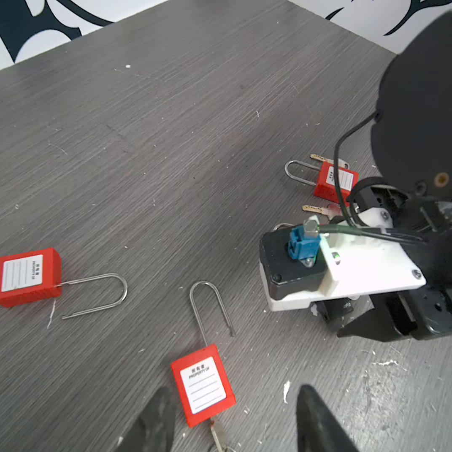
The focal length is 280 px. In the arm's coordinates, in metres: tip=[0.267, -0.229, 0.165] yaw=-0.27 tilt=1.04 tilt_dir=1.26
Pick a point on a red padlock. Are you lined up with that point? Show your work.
Red padlock: at (202, 385)
Where the gripper would land if lowered vertically: (215, 423)
Error right in the image ≈ -0.011 m
Error up in the image ≈ 0.023 m
Image right, in the arm's axes = (cos(yaw), sin(yaw)) = (cos(-0.27), sin(-0.27)) = (0.964, -0.267)
Image up, in the arm's axes = (-sin(yaw), cos(yaw)) = (0.267, 0.964)
Move = error right × image right + error up × image up = -0.011 × (0.964, -0.267) + 0.023 × (0.267, 0.964) = (-0.004, 0.025) m
Target = tip + move = (0.267, -0.229) + (-0.004, 0.025) = (0.263, -0.204) m
Distance to move = √((-0.004)² + 0.025²) = 0.025 m
Lined up (within 0.02 m)? 0.025 ≥ 0.02, so no
